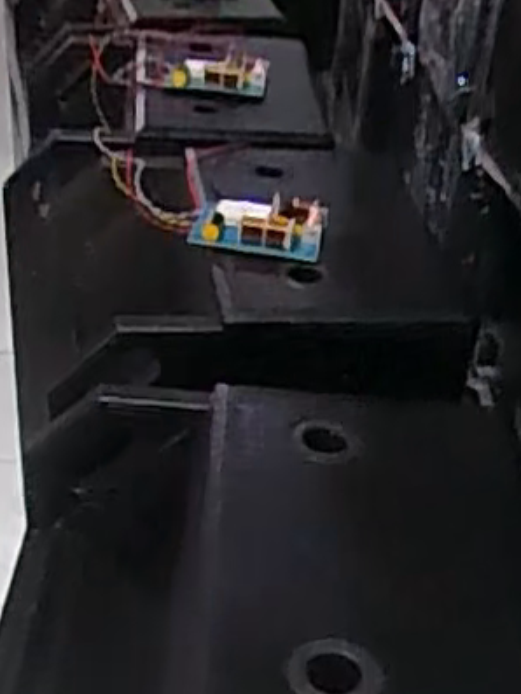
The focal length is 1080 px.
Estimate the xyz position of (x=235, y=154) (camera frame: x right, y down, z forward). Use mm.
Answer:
(-35, -250, 1495)

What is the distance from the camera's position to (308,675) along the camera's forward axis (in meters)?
0.748

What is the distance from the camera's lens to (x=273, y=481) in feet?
3.405

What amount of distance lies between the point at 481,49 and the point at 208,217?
57.3cm

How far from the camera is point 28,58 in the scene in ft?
6.999

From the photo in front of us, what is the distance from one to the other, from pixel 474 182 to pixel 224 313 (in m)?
0.671

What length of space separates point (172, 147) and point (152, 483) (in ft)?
1.776

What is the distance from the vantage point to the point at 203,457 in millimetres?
1056

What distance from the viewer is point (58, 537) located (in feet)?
3.627

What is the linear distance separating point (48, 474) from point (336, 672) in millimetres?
458

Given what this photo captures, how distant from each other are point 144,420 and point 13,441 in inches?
39.83

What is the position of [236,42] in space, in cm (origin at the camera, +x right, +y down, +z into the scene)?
(-3.9, -46.5, 178.1)

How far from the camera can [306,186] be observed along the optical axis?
1525 millimetres

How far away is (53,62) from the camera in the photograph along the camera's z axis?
2.005m

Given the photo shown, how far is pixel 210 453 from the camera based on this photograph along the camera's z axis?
41.42 inches

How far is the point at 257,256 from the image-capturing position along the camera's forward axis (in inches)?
49.26

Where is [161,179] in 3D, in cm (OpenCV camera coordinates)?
(-13.1, -21.5, 146.4)

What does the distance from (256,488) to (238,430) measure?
59 millimetres
